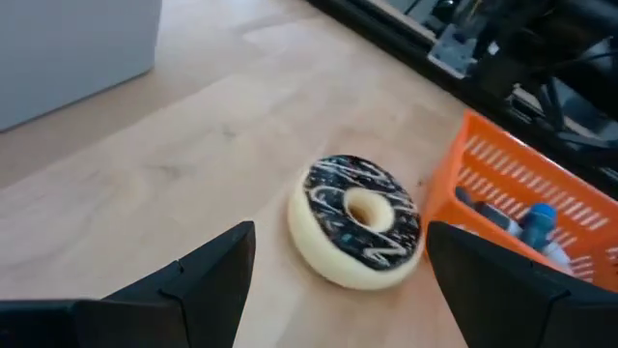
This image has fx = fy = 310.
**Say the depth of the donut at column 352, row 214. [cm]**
~17.5 centimetres

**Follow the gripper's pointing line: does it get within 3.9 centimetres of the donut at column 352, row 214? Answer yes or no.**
yes

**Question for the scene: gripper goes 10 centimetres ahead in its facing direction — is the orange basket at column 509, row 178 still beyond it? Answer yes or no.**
yes

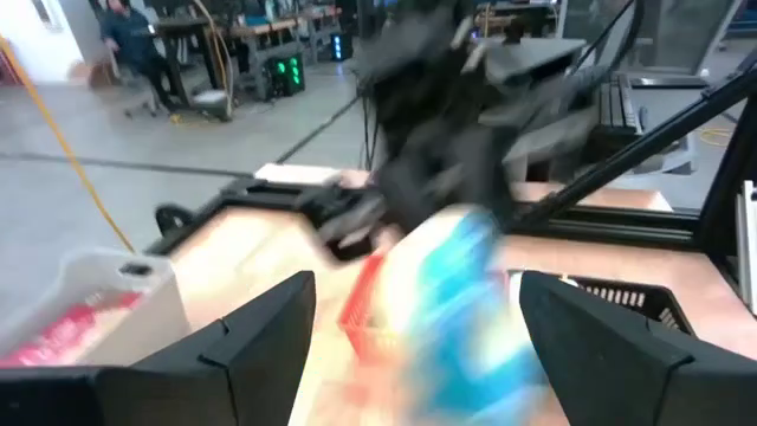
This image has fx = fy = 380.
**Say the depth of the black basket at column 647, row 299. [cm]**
~37.7 centimetres

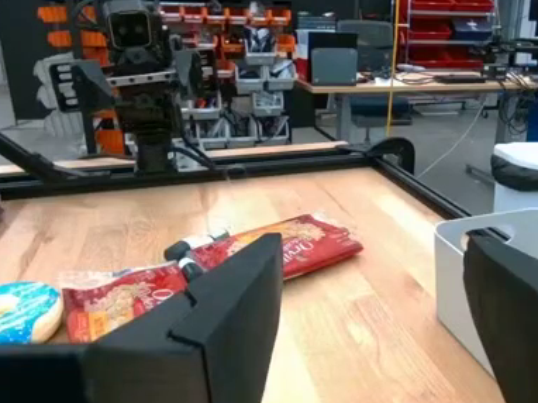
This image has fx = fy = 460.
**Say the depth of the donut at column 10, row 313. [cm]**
~35.0 centimetres

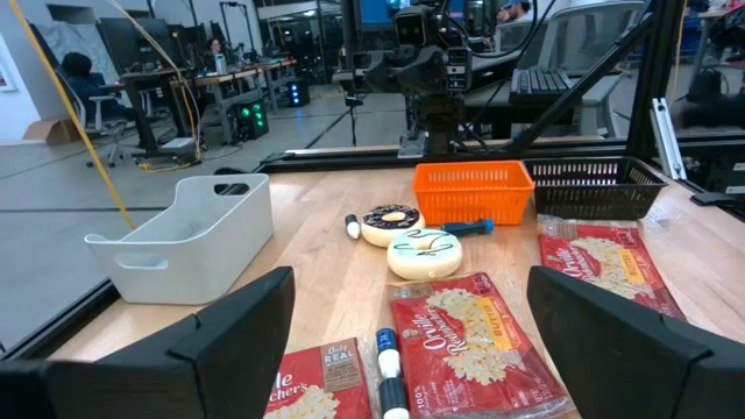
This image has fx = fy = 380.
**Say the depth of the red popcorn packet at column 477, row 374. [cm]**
~26.9 centimetres

